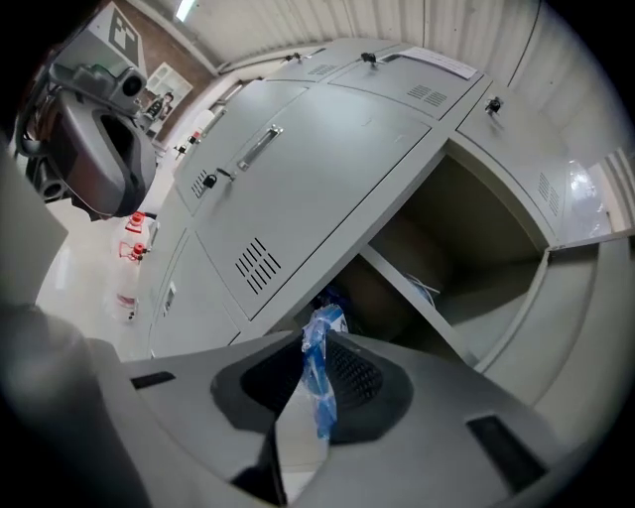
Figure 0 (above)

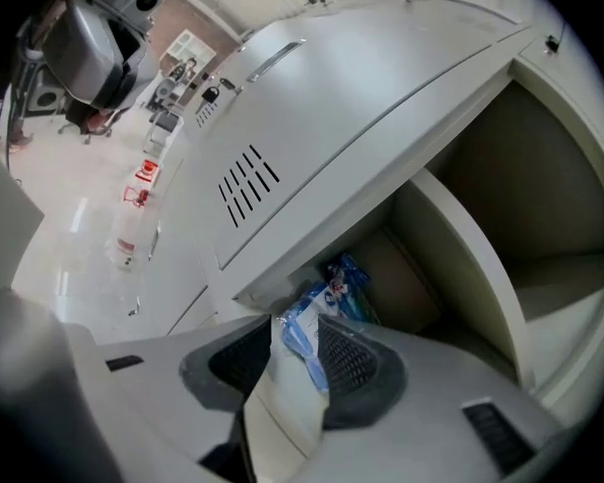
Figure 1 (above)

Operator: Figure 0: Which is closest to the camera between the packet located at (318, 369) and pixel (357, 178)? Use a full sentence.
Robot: Weighing the packet located at (318, 369) against pixel (357, 178) for camera distance, the nearer is the packet located at (318, 369).
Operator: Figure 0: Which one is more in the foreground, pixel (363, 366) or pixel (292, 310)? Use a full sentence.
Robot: Weighing pixel (363, 366) against pixel (292, 310) for camera distance, the nearer is pixel (363, 366).
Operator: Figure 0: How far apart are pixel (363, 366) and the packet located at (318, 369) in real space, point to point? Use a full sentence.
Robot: In the real scene, pixel (363, 366) and the packet located at (318, 369) are separated by 57 mm, point to point.
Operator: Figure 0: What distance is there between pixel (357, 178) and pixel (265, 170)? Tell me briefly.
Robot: distance from pixel (357, 178) to pixel (265, 170) is roughly 153 mm
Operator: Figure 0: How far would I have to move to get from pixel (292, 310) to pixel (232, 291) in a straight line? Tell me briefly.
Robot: The distance of pixel (292, 310) from pixel (232, 291) is about 111 mm.
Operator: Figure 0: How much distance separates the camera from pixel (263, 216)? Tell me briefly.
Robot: The camera sees pixel (263, 216) at a depth of 218 mm.
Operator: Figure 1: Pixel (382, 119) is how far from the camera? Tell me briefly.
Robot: The scene depth at pixel (382, 119) is 80 mm.
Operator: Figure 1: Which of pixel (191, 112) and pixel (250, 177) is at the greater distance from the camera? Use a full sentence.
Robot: When pixel (191, 112) and pixel (250, 177) are compared by camera distance, the farther is pixel (191, 112).
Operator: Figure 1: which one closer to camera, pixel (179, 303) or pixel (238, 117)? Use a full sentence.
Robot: Between pixel (179, 303) and pixel (238, 117), the lens is nearest to pixel (238, 117).
